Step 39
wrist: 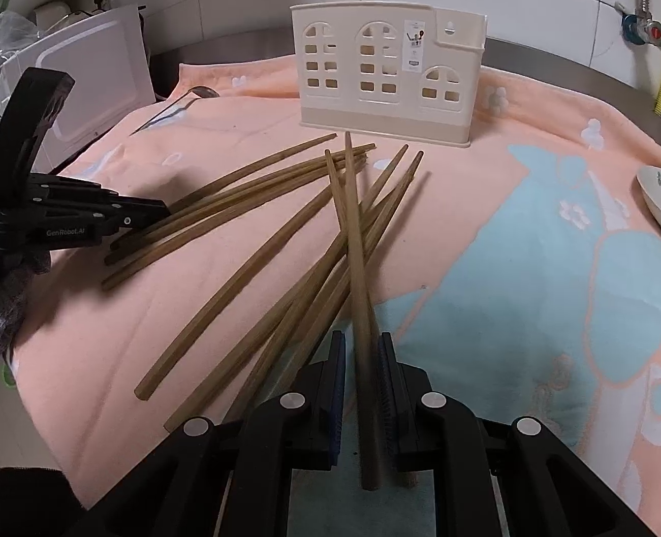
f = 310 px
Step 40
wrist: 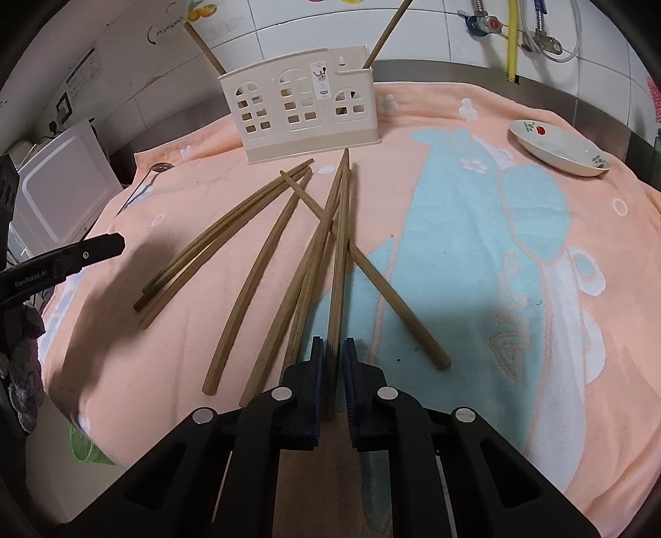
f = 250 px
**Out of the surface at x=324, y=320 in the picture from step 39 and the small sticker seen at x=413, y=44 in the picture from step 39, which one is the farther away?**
small sticker seen at x=413, y=44 in the picture from step 39

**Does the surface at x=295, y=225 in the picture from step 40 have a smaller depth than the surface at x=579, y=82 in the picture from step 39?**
yes

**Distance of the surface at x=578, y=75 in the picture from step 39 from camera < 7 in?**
no

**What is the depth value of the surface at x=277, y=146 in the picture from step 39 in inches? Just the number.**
12

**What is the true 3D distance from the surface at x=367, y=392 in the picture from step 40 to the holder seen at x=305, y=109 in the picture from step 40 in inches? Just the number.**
12

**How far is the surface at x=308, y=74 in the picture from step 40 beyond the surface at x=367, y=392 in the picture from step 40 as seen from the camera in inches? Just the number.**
6

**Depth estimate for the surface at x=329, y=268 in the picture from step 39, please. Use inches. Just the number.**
7

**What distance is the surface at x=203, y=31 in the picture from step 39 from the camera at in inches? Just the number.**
17

